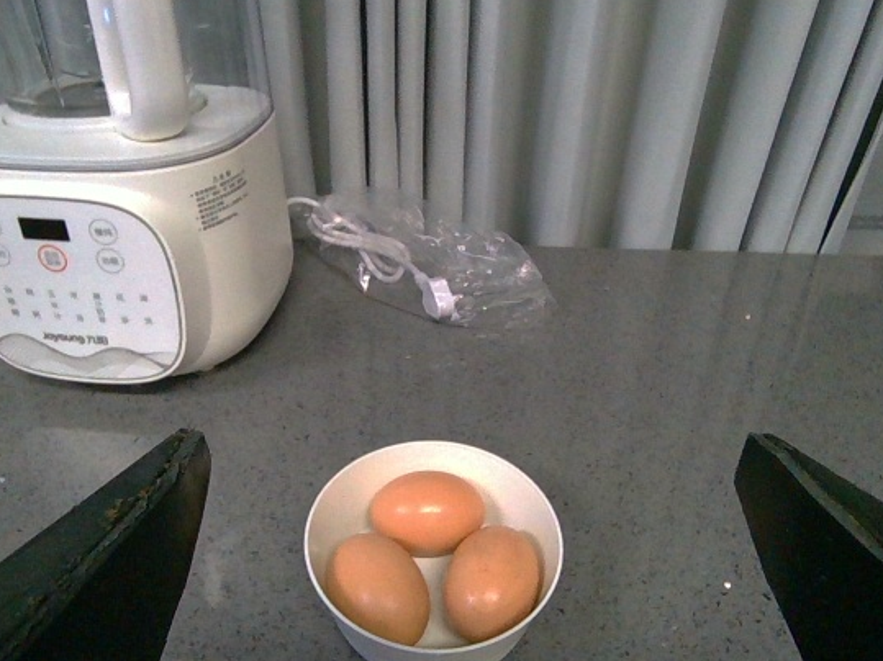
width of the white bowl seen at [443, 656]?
Approximately 0.117 m.
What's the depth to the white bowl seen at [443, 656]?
Approximately 0.257 m.
